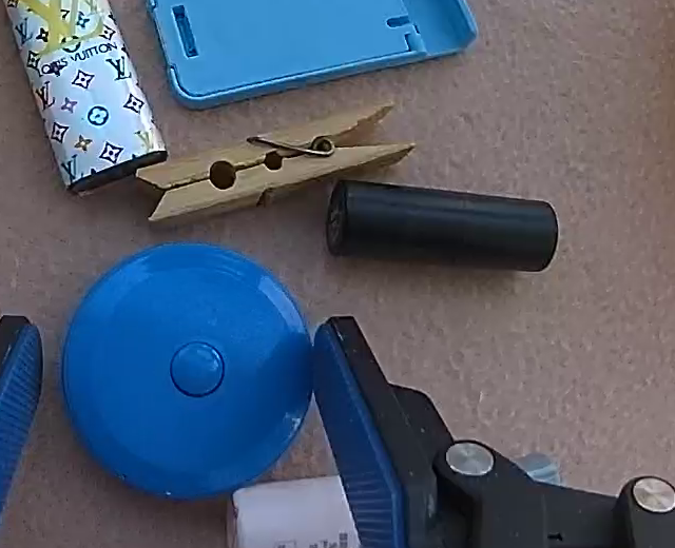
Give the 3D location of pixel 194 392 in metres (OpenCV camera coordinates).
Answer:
(-0.026, 0.023, 0.119)

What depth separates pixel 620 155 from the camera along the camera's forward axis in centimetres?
17.1

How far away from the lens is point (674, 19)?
188 mm

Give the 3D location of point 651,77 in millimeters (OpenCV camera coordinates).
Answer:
(101, -55, 180)

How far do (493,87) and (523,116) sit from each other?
0.036ft

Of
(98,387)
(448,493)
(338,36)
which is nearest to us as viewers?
(448,493)

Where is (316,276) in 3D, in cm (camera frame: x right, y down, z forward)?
(-0.4, 0.1, 14.3)

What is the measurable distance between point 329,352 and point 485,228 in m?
0.048

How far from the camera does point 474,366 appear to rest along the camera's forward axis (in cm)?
15.0

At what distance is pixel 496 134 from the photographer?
160 mm

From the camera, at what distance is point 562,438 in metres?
0.155

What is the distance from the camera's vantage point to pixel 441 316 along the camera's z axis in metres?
0.150

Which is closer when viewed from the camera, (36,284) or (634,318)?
(36,284)

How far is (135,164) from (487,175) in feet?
0.277

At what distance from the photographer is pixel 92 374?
11.5 cm

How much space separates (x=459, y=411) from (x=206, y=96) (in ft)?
0.301

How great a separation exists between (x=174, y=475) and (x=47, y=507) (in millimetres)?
31

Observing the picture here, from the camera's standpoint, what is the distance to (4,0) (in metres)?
0.131

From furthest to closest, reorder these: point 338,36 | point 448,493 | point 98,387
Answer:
point 338,36
point 98,387
point 448,493

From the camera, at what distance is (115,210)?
13.3 cm

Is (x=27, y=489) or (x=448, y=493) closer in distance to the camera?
(x=448, y=493)

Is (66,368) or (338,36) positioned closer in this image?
(66,368)

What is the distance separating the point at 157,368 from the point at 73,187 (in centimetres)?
4.2
